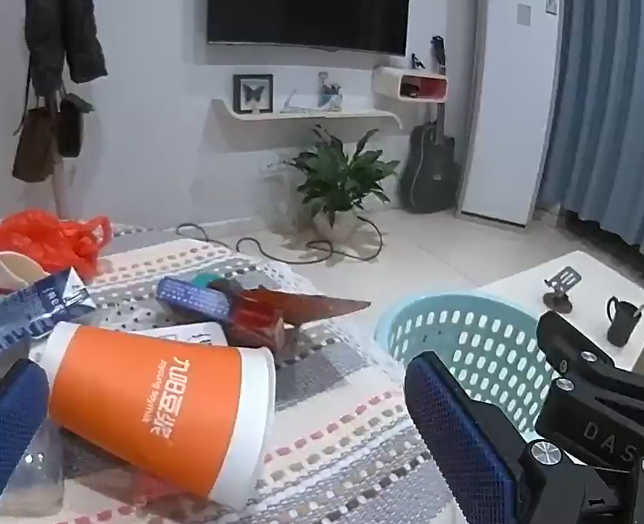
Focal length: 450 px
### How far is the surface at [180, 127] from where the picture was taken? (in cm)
172.5 cm

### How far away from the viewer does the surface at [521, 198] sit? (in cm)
245.3 cm

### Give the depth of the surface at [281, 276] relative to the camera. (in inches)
16.9 in

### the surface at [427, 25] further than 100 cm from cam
Yes

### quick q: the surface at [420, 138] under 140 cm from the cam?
No

